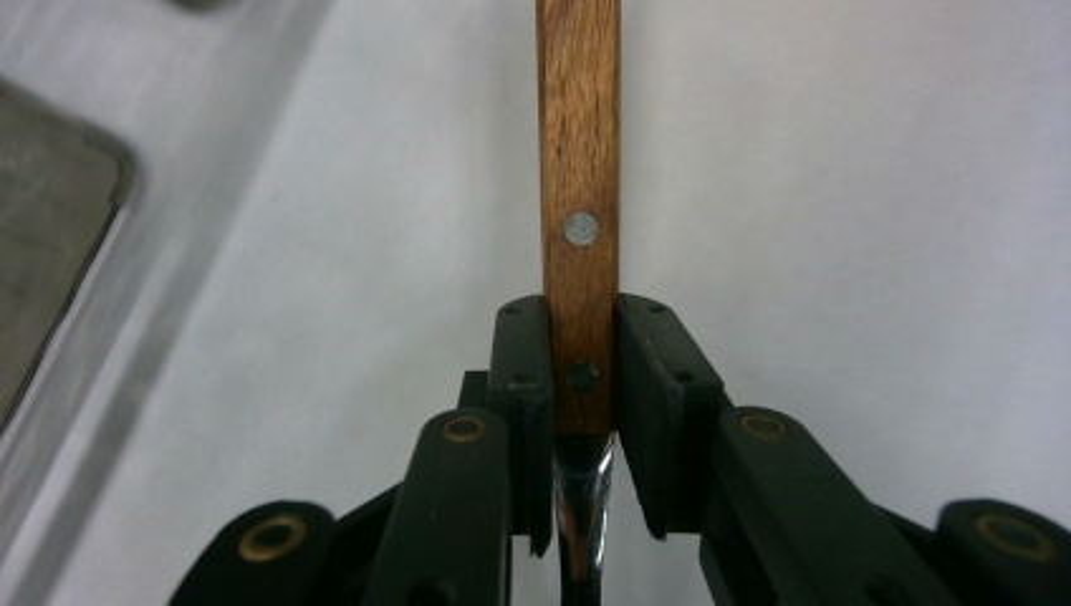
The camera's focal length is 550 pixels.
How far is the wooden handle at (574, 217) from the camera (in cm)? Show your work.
Physical span ≈ 1.1 cm
Edge pixels: (544, 217), (617, 217)
Span in pixels = 617 - 544 = 73 px
Distance = focal length × physical span / span in pixels = 550 × 1.1 / 73 = 8.3 cm
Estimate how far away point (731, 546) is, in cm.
6.6
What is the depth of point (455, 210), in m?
0.13
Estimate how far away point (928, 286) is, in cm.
12.4
